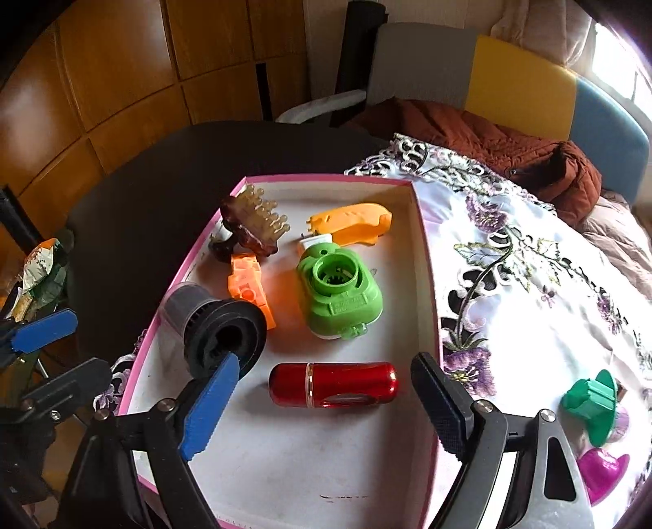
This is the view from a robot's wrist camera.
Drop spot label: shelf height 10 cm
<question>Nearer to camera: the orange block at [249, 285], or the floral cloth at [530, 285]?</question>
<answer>orange block</answer>
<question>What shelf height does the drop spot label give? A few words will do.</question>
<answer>10 cm</answer>
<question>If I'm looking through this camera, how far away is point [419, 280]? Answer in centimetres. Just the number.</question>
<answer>18.5</answer>
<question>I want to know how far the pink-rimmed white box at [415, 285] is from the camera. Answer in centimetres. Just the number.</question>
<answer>19.3</answer>
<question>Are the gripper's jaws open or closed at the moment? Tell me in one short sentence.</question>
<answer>The gripper is open.</answer>
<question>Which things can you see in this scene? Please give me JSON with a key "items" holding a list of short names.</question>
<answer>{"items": ["white tray with pink rim", "red cylinder", "green plastic toy part", "orange plastic pieces", "brown spiky object", "black and clear cylindrical object", "floral cloth", "rust-coloured blanket", "teal plastic piece", "purple plastic piece", "dark round table", "chair", "bed", "gripper"]}</answer>
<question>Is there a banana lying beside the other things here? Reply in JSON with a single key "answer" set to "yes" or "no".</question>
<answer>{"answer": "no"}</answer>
